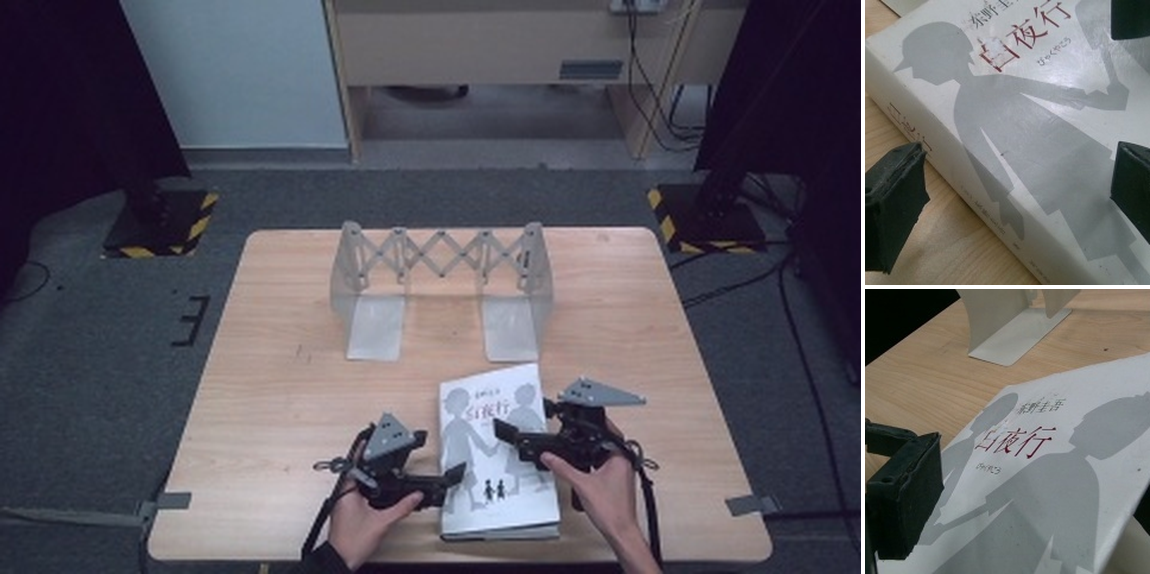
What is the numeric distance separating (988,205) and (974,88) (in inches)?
2.27

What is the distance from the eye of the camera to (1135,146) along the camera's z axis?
0.089 m

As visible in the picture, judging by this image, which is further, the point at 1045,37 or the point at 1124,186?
the point at 1045,37

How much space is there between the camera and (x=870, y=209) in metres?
0.061

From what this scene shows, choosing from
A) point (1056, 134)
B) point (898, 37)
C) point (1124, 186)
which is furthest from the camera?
point (898, 37)

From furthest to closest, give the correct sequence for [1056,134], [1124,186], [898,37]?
1. [898,37]
2. [1056,134]
3. [1124,186]

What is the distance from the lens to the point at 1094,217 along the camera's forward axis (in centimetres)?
9.3

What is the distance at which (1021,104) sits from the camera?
4.58 inches

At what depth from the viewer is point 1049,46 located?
140 millimetres

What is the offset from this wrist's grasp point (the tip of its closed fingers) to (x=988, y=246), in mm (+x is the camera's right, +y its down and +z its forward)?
(-12, 44, 14)

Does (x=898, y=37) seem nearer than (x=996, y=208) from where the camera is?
No

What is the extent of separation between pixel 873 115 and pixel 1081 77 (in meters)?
0.123

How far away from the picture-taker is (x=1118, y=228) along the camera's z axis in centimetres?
9.2

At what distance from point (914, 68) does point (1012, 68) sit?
0.166ft

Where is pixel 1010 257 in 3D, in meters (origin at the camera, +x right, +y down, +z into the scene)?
(0.001, 0.057, 0.128)

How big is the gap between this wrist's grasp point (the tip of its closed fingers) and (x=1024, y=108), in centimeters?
2.3

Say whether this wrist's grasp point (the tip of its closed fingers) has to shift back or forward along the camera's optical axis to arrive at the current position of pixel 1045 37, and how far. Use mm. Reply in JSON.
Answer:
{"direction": "forward", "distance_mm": 30}

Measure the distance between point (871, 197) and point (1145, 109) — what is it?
4.89 inches

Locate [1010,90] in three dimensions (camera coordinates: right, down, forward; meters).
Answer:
(0.001, -0.026, 0.128)

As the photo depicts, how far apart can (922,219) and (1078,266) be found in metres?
0.077

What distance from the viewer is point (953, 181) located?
129 mm

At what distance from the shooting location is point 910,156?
0.288ft

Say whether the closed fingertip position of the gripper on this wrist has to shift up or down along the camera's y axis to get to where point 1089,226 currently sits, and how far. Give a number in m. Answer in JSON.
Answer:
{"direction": "down", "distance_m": 0.021}

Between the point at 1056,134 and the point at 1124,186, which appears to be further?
the point at 1056,134

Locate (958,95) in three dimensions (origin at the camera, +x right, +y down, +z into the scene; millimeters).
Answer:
(-25, -23, 126)

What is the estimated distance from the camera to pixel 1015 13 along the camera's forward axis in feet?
0.495

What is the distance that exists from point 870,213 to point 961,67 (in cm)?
9.3
